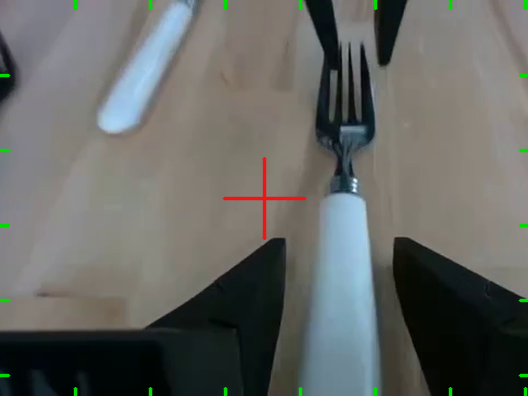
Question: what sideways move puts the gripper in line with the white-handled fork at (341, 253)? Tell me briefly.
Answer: My estimate is 0.3 cm left.

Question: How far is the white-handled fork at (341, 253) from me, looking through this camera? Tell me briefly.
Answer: Approximately 9.5 cm.

